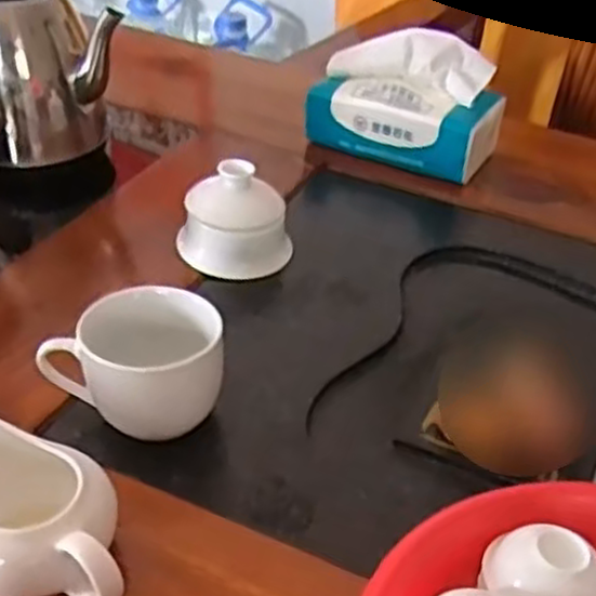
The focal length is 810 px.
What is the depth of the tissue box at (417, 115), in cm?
72.0
